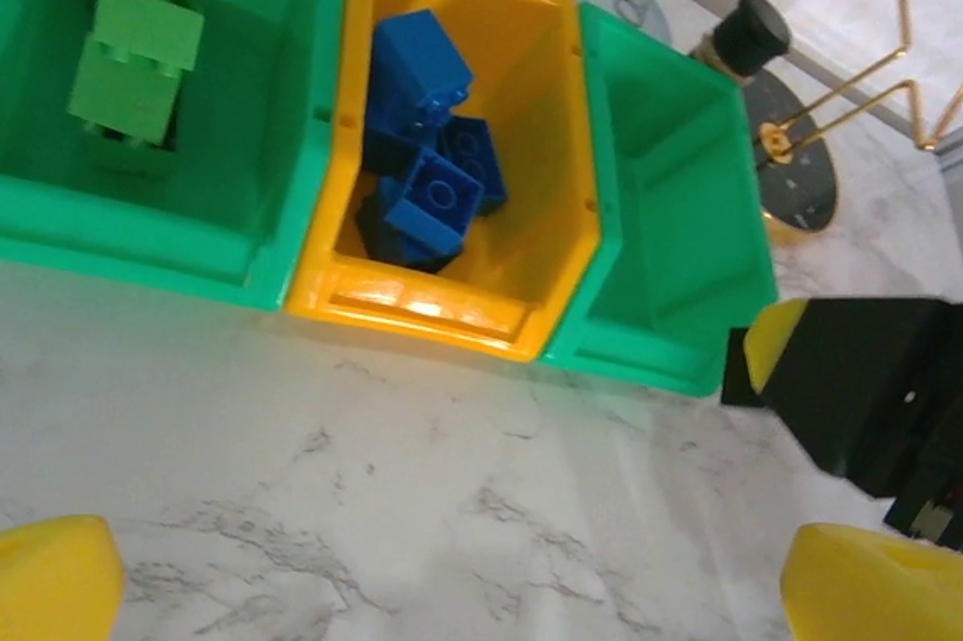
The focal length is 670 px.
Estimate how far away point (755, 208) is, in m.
0.355
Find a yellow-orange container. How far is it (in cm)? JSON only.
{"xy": [498, 301], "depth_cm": 29.2}
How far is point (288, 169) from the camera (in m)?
0.243
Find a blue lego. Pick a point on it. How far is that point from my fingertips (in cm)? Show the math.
Where the fingertips would meet: at (451, 555), depth: about 9.5 cm
Blue lego: at (422, 76), depth: about 28.2 cm
Ahead = object depth - fingertip depth = 28.2 - 9.5 = 18.7 cm
Right of the fingertips: about -1.0 cm
Down from the fingertips: about -14.6 cm
Distance = sqrt(ahead^2 + right^2 + down^2) = sqrt(18.7^2 + (-1.0)^2 + (-14.6)^2) = 23.7 cm
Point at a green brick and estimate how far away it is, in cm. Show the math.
Position in the image: (121, 93)
Edge pixels: (112, 128), (136, 56)
Size in the image = sqrt((136 - 112)^2 + (128 - 56)^2) = 76 px
True size: about 2.7 cm
Distance = focal length * true size / size in the image = 670 * 2.7 / 76 = 23.8 cm
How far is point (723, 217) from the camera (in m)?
0.369
